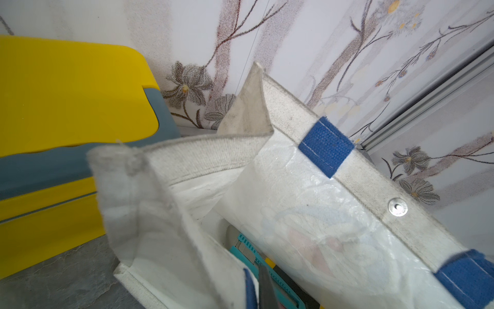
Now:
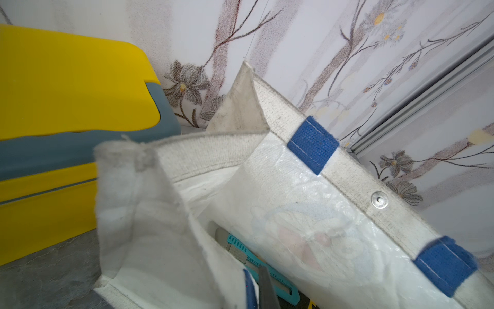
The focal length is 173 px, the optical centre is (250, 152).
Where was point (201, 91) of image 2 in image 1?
[204, 92]
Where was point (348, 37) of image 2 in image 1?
[359, 28]
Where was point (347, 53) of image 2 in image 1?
[358, 45]
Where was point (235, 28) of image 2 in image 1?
[238, 25]
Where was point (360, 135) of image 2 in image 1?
[371, 131]
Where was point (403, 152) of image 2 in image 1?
[418, 148]
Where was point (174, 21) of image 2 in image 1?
[173, 21]
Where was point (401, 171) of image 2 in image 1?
[416, 169]
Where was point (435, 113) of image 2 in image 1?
[455, 106]
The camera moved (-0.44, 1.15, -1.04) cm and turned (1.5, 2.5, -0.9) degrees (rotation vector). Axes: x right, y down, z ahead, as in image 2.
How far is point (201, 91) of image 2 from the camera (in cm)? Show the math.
Match in image 1: (204, 92)
Lens distortion: small
Without the rotation = (204, 92) rotated by (-1.5, -2.5, 0.9) degrees = (197, 96)
Shift in y = 96 - 91 = 5 px, too small to triangulate
Estimated depth ≈ 36.5 cm
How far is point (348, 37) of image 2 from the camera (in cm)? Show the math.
Match in image 1: (359, 28)
Lens distortion: small, but non-square pixels can throw off triangulation
Estimated depth ≈ 37.4 cm
